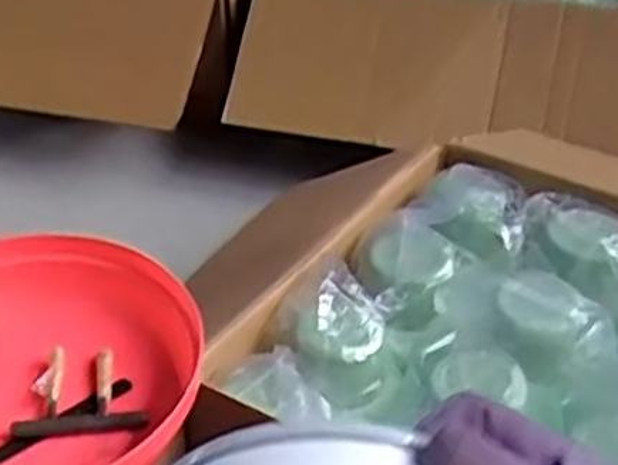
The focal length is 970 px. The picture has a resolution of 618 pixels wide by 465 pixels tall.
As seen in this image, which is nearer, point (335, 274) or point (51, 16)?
point (335, 274)

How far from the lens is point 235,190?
5.622 feet

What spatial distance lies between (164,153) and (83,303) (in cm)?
108.9

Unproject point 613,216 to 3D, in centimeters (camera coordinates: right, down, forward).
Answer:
(32.1, -1.7, 105.5)

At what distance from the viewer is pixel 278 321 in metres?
0.897

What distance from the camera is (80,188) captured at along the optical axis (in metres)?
1.862

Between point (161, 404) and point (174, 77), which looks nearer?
point (161, 404)

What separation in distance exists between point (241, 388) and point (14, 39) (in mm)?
1167

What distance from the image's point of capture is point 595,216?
106.2 cm

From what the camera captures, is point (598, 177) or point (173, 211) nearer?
point (598, 177)

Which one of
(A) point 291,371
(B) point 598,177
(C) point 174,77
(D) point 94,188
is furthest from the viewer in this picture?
(D) point 94,188

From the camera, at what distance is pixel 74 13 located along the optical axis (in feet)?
5.557

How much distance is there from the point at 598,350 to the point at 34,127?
123.5 centimetres

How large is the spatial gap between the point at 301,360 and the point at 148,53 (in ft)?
3.106

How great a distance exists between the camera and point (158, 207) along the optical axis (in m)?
1.825

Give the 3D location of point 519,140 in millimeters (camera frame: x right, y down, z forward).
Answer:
(298, -130, 1410)

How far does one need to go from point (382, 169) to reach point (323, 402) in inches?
19.38

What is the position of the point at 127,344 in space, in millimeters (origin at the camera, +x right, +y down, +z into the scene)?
(-118, 73, 625)

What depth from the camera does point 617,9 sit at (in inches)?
87.01

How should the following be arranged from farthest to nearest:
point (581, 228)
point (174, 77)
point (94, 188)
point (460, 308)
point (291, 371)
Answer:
1. point (94, 188)
2. point (174, 77)
3. point (581, 228)
4. point (460, 308)
5. point (291, 371)

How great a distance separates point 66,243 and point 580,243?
1.907 feet

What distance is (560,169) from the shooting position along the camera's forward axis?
1.399m

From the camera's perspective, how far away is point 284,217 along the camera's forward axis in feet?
4.102
